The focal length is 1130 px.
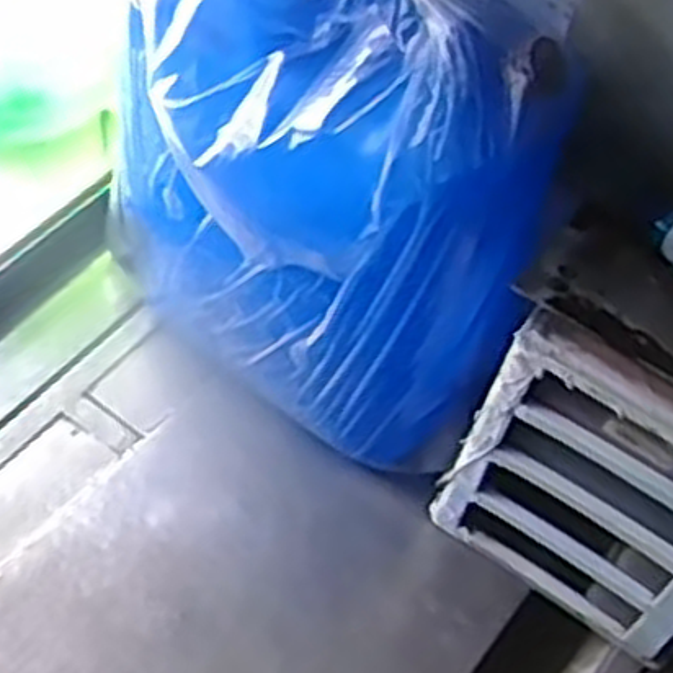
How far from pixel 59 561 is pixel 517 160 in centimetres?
48.4

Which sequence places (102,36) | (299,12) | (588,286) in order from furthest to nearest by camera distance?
(102,36)
(588,286)
(299,12)

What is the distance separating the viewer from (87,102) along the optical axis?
114.3 cm

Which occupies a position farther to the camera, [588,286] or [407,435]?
[407,435]

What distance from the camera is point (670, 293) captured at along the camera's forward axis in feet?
2.74

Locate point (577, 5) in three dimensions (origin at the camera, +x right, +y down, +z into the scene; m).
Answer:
(0.173, -0.238, 0.818)

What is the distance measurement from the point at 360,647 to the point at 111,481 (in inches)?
9.90

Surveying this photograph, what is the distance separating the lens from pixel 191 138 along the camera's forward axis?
775 millimetres

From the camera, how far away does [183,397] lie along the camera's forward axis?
3.400ft

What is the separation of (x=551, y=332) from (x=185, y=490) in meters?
0.36

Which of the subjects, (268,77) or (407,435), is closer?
(268,77)

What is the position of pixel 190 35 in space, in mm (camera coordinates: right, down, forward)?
(-99, -205, 759)

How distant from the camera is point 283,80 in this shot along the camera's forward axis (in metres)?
0.75

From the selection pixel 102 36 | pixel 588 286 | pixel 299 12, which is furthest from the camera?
pixel 102 36

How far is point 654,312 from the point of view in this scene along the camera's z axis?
0.82 m

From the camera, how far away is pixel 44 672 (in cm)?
86.7

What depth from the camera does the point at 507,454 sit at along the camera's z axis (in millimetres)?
883

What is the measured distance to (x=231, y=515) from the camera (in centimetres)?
98.2

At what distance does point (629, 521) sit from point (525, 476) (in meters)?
0.08

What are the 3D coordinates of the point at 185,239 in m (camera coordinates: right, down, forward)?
(-0.123, -0.079, 0.917)

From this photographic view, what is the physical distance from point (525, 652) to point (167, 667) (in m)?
0.31

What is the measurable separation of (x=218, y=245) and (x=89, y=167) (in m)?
0.47
